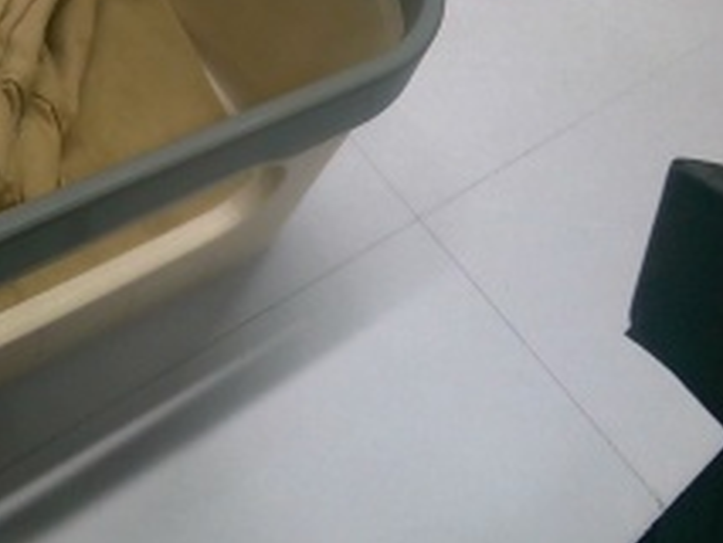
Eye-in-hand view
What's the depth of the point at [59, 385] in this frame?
roughly 6.9 in

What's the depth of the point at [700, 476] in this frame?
roughly 9.3 in

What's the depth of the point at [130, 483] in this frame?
roughly 6.8 in

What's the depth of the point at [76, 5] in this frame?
roughly 8.1 in

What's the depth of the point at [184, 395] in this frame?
roughly 7.4 in

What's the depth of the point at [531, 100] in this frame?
roughly 11.4 in

